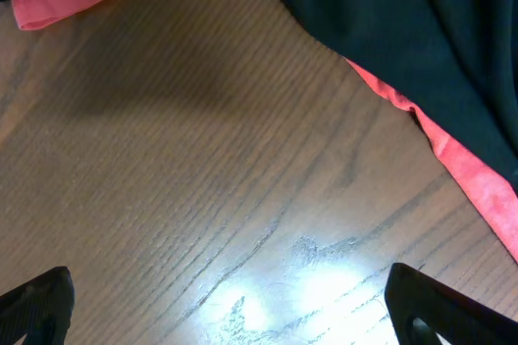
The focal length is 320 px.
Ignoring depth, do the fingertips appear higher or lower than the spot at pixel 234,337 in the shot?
Higher
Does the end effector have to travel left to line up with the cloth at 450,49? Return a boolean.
False
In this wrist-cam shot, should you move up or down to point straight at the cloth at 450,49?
Up
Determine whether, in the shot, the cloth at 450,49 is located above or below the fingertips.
Above
